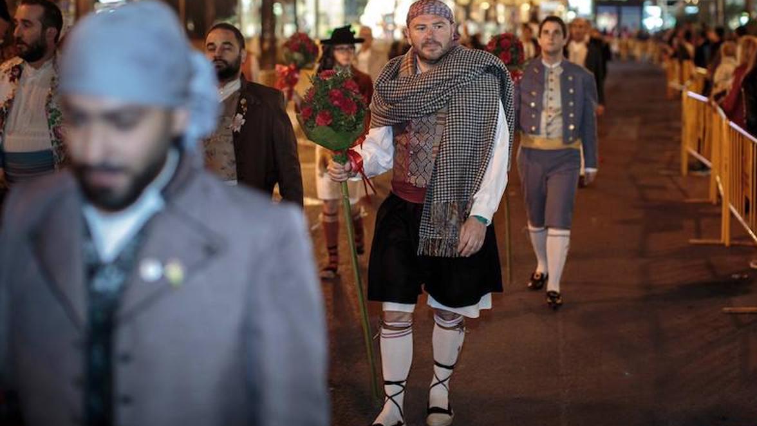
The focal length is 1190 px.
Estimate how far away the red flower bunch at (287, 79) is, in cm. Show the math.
Opposite edges: (283, 64), (283, 91)
True size: about 27.9 cm
Size in the image = 91 - 64 = 27 px
Distance from the camera = focal length * true size / size in the image = 1190 * 27.9 / 27 = 1229.7 cm
